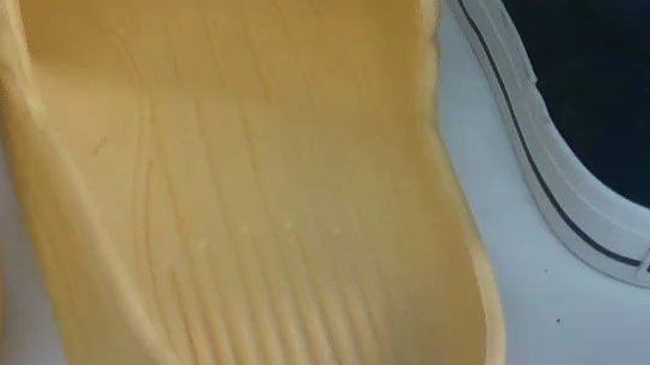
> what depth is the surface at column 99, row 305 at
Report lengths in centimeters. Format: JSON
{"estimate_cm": 19.8}
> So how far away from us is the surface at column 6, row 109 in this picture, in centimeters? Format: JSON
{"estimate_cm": 23.1}
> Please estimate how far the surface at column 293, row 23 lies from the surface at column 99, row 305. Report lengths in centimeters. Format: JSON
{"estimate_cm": 9.7}
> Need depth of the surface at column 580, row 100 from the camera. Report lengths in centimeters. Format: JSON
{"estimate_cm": 24.0}
